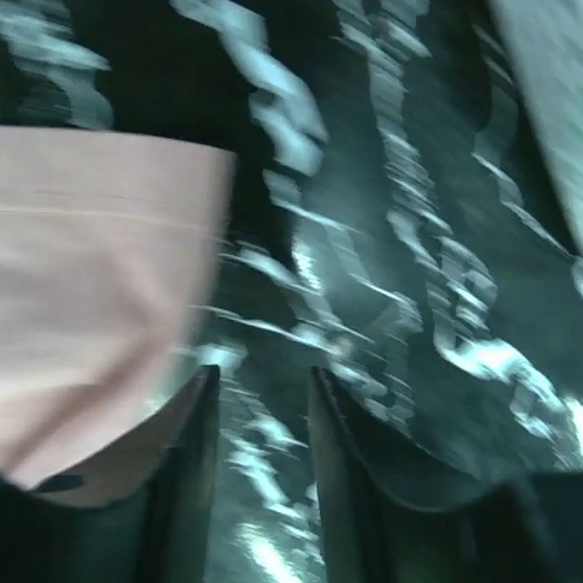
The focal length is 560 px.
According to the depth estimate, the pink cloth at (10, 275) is 15.8 cm from the camera.
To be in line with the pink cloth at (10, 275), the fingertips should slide 7.2 cm to the left.
